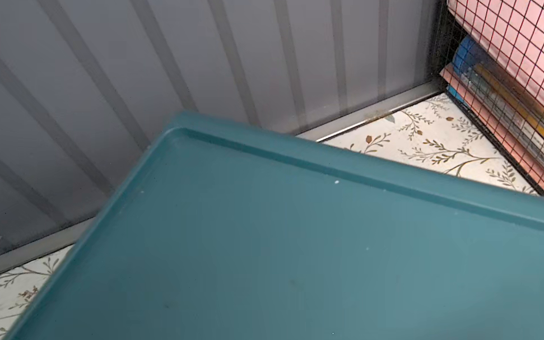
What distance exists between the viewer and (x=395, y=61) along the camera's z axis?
0.46 meters

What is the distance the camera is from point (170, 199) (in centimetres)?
14.7

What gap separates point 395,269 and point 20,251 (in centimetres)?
45.0

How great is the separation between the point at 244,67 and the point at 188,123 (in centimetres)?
25.7

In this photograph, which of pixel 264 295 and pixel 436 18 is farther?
pixel 436 18

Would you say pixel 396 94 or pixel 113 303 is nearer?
pixel 113 303

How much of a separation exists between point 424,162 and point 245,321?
337 mm

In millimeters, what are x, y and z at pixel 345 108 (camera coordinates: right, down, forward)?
(99, -74, 485)

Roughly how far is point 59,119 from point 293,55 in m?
0.22

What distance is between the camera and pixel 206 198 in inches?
5.66

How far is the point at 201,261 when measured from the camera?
128 mm

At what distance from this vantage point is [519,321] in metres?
0.09

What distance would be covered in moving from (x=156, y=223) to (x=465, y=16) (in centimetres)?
37.3

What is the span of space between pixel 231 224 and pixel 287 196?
0.069 feet

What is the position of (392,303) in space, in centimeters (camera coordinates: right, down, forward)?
(3.6, 3.7, 10.5)

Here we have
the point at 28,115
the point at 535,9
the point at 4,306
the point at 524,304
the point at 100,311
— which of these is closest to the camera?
the point at 524,304

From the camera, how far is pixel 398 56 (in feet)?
1.48

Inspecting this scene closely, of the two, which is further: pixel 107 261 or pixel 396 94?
pixel 396 94

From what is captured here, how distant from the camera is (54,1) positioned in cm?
32.7

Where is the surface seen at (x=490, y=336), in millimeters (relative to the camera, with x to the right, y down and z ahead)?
(61, 44, 92)

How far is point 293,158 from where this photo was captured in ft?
0.47

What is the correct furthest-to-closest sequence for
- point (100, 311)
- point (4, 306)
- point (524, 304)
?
point (4, 306) > point (100, 311) > point (524, 304)

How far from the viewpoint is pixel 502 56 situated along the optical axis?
1.093 ft
